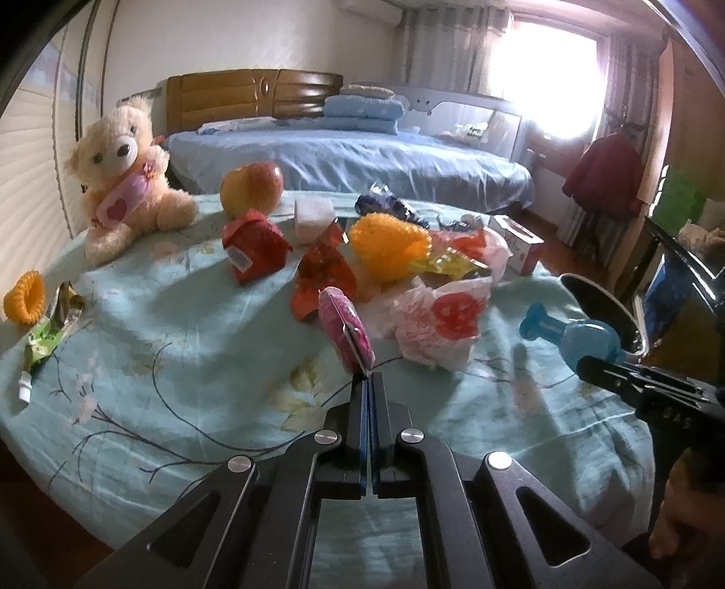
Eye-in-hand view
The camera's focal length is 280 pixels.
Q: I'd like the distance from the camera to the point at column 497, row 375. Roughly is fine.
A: 19 cm
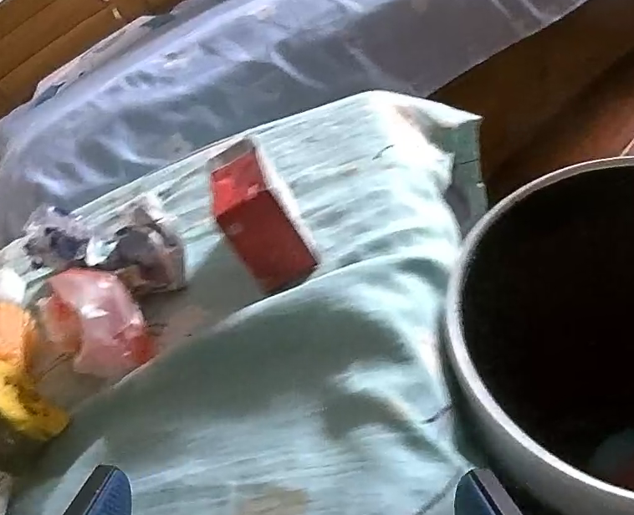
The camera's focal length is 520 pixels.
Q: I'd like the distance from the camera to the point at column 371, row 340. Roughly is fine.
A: 19 cm
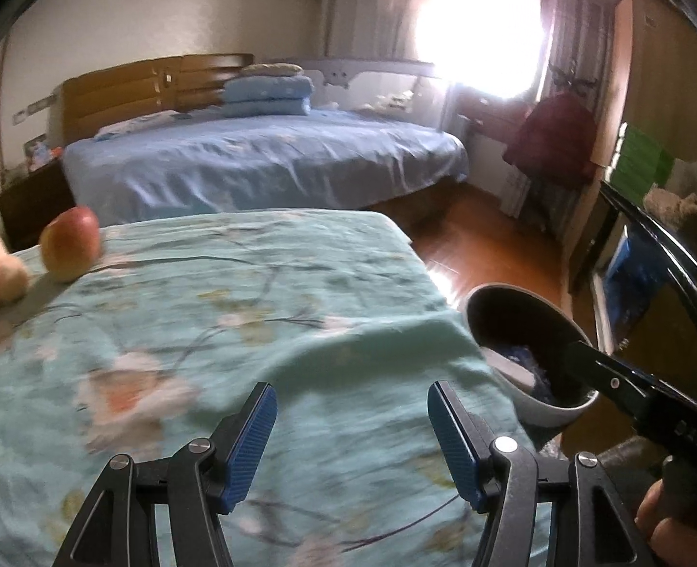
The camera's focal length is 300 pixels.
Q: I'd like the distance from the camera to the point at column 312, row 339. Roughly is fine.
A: 21 cm
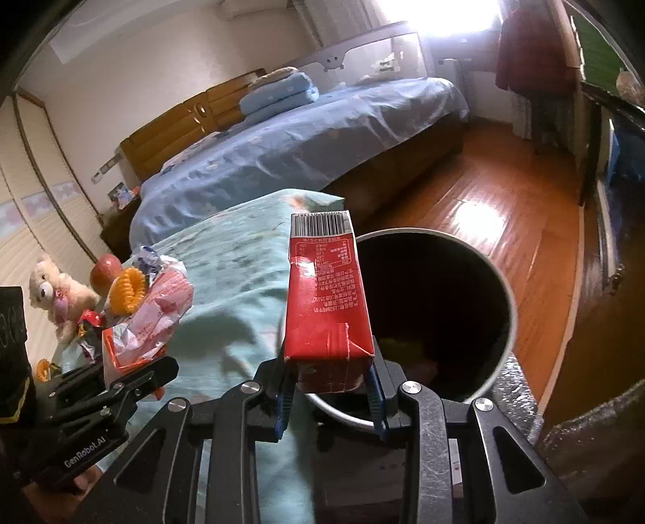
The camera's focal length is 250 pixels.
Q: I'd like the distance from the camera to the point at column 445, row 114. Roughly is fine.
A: 101 cm
